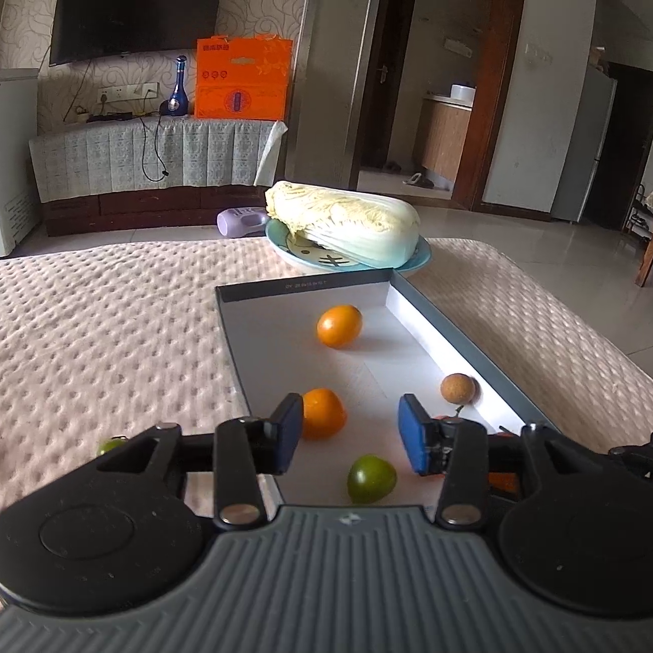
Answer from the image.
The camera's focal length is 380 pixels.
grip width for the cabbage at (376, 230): 2.8 inches
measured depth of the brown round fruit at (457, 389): 10.3 inches
